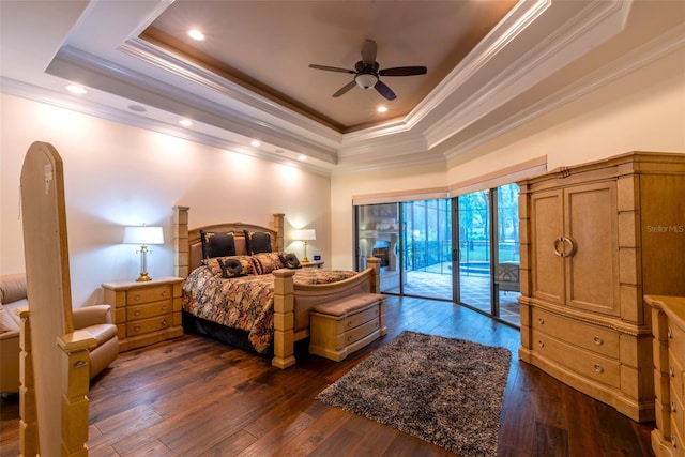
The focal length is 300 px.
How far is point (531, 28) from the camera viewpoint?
2564mm

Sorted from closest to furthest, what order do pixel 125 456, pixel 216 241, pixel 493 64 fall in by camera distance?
pixel 125 456 < pixel 493 64 < pixel 216 241

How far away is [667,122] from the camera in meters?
2.36

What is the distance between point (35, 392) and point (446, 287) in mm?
5571

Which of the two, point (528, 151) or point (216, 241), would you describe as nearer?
point (528, 151)

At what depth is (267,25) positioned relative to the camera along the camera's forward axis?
279 cm

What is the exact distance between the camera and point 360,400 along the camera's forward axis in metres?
2.29

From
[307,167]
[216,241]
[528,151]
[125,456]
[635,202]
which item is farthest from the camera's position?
[307,167]

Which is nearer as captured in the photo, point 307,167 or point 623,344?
point 623,344

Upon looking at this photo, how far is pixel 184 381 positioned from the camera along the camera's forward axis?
262 centimetres

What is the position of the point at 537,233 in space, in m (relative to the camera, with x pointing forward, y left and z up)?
(2.86, -1.86, -0.05)

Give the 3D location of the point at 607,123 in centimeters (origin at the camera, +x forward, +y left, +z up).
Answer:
(279, -246, 97)

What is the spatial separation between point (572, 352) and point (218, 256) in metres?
4.14

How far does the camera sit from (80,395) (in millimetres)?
970

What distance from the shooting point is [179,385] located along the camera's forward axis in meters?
2.54

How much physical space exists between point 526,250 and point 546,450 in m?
1.71

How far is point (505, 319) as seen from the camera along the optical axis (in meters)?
4.23

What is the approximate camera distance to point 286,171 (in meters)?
5.89

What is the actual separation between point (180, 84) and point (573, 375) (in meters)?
4.83

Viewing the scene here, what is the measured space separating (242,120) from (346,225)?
3.16 m

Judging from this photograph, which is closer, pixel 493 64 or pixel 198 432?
pixel 198 432

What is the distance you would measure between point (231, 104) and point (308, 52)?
1351 millimetres

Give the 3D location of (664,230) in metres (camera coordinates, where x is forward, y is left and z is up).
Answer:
(2.09, -2.23, -0.01)
